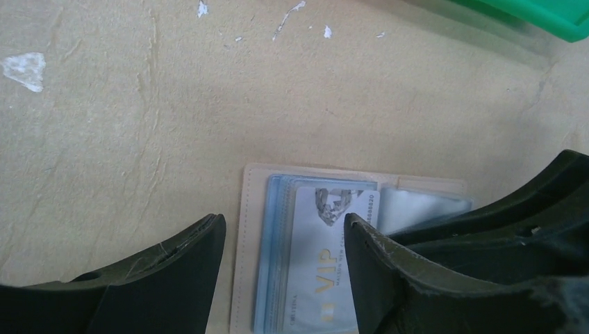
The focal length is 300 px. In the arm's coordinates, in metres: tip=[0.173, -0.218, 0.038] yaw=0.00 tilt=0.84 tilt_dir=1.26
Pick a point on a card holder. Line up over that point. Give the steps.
Card holder: at (249, 244)
Spot straight below the gripper: (273, 213)
Error right in the image: about -0.012 m
Error up in the image: about -0.019 m
Image right, in the arm's axes = (cos(yaw), sin(yaw)) = (cos(0.00), sin(0.00)) = (1.000, 0.000)
Image up, in the arm's axes = (-sin(yaw), cos(yaw)) = (0.000, 1.000)
Move = error right * image right + error up * image up = -0.012 * (1.000, 0.000) + (-0.019) * (0.000, 1.000) = (-0.012, -0.019) m
New position = tip + move = (0.173, -0.218) + (-0.012, -0.019) = (0.161, -0.237) m
Distance to move = sqrt((-0.012)^2 + (-0.019)^2) = 0.022 m
Lined up to begin with (within 0.02 m)? 0.022 >= 0.02, so no
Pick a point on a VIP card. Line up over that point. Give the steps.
VIP card: at (326, 250)
Spot straight below the gripper: (273, 213)
Error right in the image: about 0.032 m
Error up in the image: about -0.023 m
Image right, in the arm's axes = (cos(yaw), sin(yaw)) = (cos(0.00), sin(0.00)) = (1.000, 0.000)
Image up, in the arm's axes = (-sin(yaw), cos(yaw)) = (0.000, 1.000)
Move = error right * image right + error up * image up = 0.032 * (1.000, 0.000) + (-0.023) * (0.000, 1.000) = (0.032, -0.023) m
New position = tip + move = (0.173, -0.218) + (0.032, -0.023) = (0.205, -0.241) m
Distance to move = sqrt(0.032^2 + (-0.023)^2) = 0.039 m
Lined up to begin with (within 0.02 m)? 0.039 >= 0.02, so no
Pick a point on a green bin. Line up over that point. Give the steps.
Green bin: at (556, 21)
Spot straight below the gripper: (273, 213)
Error right in the image: about 0.179 m
Error up in the image: about 0.120 m
Image right, in the arm's axes = (cos(yaw), sin(yaw)) = (cos(0.00), sin(0.00)) = (1.000, 0.000)
Image up, in the arm's axes = (-sin(yaw), cos(yaw)) = (0.000, 1.000)
Move = error right * image right + error up * image up = 0.179 * (1.000, 0.000) + 0.120 * (0.000, 1.000) = (0.179, 0.120) m
New position = tip + move = (0.173, -0.218) + (0.179, 0.120) = (0.352, -0.098) m
Distance to move = sqrt(0.179^2 + 0.120^2) = 0.216 m
Lined up to begin with (within 0.02 m)? 0.216 >= 0.02, so no
